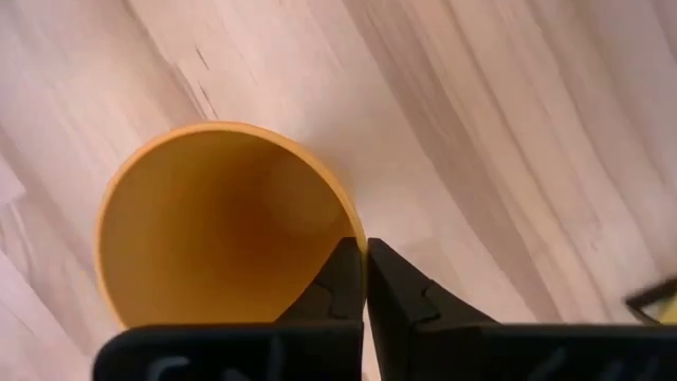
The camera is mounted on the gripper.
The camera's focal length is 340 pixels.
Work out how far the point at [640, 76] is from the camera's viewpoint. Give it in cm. approximately 19.7 cm
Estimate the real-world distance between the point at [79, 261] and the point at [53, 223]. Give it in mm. approximately 33 mm
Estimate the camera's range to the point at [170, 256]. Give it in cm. approximately 13.0 cm
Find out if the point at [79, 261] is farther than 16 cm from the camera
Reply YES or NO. YES
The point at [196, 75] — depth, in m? approximately 0.217 m
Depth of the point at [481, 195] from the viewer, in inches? approximately 8.5 in
